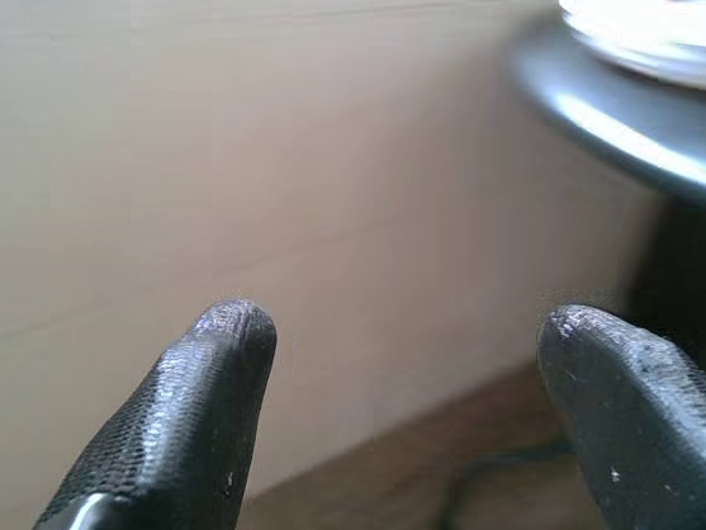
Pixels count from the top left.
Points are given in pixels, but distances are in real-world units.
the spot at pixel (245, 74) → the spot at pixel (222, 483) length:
0.423 m
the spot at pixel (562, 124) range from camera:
0.300 m
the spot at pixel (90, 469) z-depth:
0.060 m
